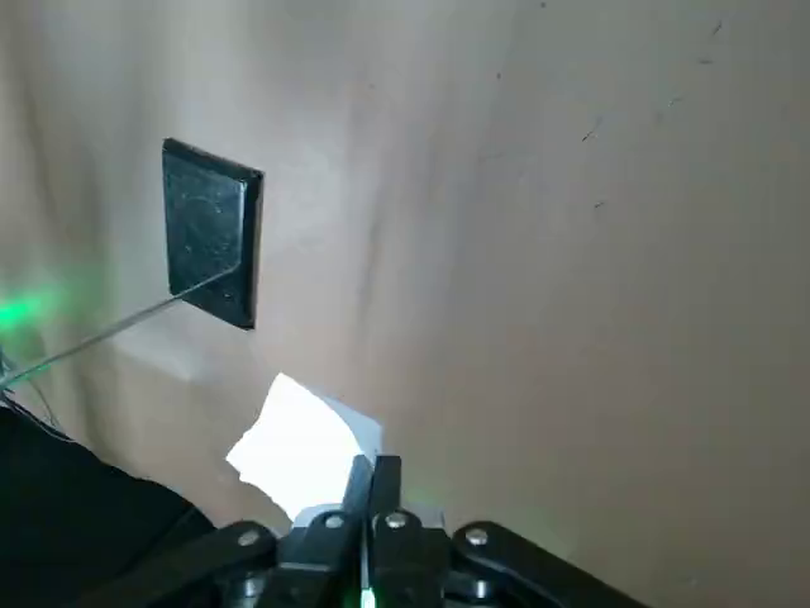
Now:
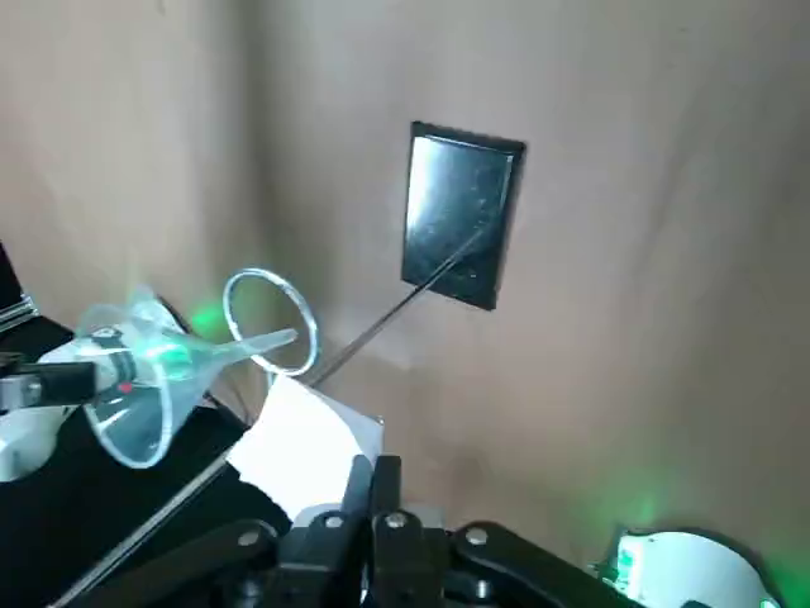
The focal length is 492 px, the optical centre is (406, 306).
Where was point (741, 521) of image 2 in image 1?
hidden
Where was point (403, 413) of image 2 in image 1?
[190, 425]
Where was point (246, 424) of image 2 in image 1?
[51, 428]
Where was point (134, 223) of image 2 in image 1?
out of view
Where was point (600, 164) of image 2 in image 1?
[322, 200]
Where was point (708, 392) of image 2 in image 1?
[428, 422]
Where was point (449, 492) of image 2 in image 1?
[238, 505]
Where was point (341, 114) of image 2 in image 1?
[104, 121]
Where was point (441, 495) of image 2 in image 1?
[231, 509]
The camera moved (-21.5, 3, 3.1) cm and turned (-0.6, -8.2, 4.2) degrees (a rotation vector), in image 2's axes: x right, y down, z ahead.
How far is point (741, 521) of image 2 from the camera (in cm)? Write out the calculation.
Match in image 1: hidden, so can't triangulate
Estimated depth ~ 58.7 cm
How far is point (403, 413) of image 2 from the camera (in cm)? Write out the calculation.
Match in image 1: (190, 425)
Lens distortion: small
With the camera's turn undone = (190, 425) rotated by (0.6, 8.2, -4.2) degrees = (278, 426)
Shift in x = 278 - 403 = -125 px
Pixels from centre = 278 - 406 = -128 px
Depth = (focal length * move right - pixels from centre * move ahead) / shift = (492 * (-21.5) - (-128) * 3.1) / (-125) = (-10578 - (-396.8)) / (-125) = -10181.2 / (-125) = 81.4 cm
